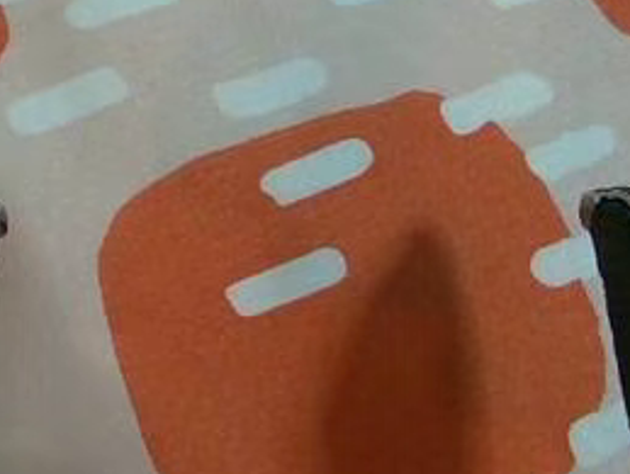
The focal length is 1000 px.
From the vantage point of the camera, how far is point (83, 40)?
14.3cm

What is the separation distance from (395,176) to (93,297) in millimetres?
46

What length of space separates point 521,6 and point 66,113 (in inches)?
2.84

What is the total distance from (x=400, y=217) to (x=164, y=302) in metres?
0.036

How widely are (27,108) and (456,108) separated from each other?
0.063m

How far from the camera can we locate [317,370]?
13.7 cm

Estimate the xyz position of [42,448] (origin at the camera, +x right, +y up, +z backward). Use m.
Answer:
(-0.036, -0.028, -0.132)

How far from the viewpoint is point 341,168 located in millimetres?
142

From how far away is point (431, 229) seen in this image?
14.2 centimetres

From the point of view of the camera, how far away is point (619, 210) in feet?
0.342

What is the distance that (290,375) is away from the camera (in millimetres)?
136

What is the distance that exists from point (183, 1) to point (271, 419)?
0.064 m

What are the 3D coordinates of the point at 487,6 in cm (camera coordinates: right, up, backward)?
(2.7, 3.6, -15.2)

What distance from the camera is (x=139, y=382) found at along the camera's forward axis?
0.439ft

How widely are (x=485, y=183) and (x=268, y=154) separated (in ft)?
0.104

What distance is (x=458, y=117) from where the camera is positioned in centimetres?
14.6

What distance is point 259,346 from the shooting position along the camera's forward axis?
0.448 ft

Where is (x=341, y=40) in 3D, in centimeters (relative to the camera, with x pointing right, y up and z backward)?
(0.4, 3.0, -14.8)
